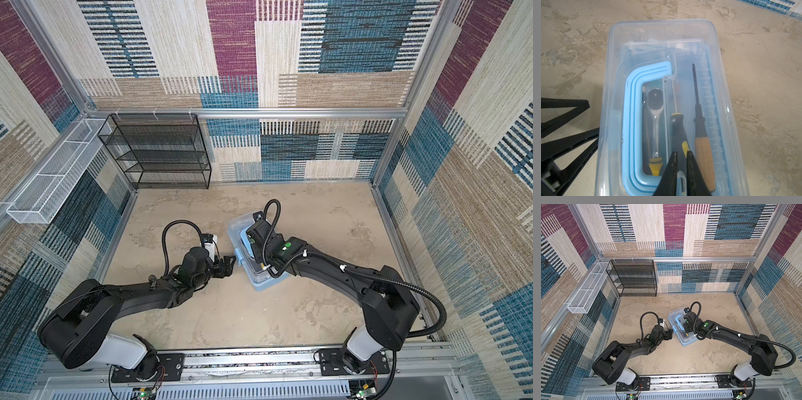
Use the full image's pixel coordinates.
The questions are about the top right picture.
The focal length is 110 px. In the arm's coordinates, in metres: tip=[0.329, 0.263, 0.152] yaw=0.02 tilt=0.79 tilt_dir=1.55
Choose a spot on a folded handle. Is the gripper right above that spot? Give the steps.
Folded handle: pixel (632, 119)
Going straight down, the gripper lands at: (681, 159)
Error right in the image ≈ -0.049 m
Error up in the image ≈ 0.034 m
Image right, in the arm's axes = (cos(yaw), sin(yaw)) = (cos(0.02), sin(0.02)) = (1.000, 0.020)
Image up, in the arm's axes = (-sin(yaw), cos(yaw)) = (-0.020, 1.000)
Move = error right × image right + error up × image up = -0.049 × (1.000, 0.020) + 0.034 × (-0.020, 1.000) = (-0.050, 0.033) m
Goal = tip + move = (0.329, 0.263) + (-0.050, 0.033) = (0.279, 0.296) m
Length of the move = √((-0.050)² + 0.033²) = 0.060 m
Lined up (within 0.02 m)? 0.060 ≥ 0.02, so no
